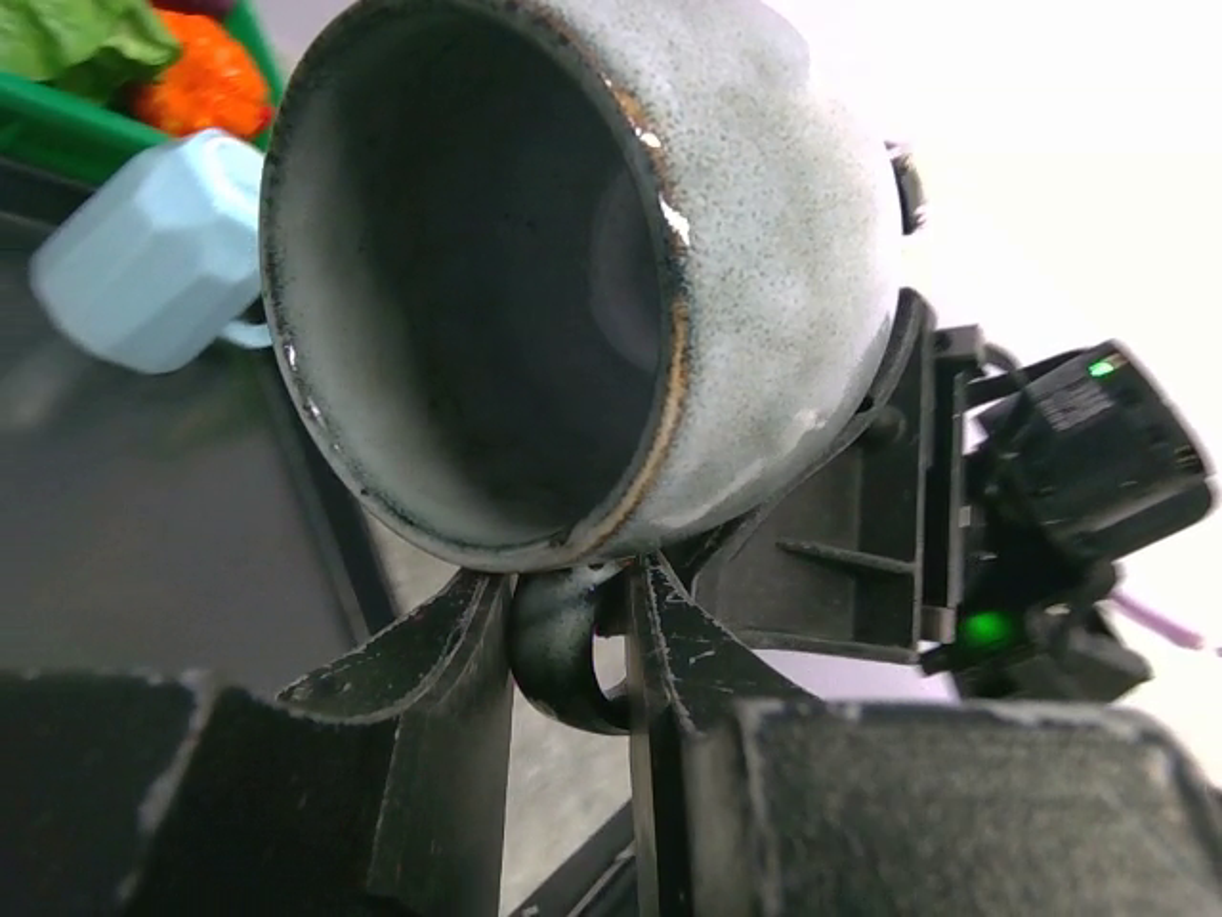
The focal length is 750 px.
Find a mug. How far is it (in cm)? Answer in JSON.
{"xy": [579, 239], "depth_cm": 14.0}
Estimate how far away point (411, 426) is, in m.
0.131
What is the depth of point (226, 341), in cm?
44.6
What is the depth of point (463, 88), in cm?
11.4
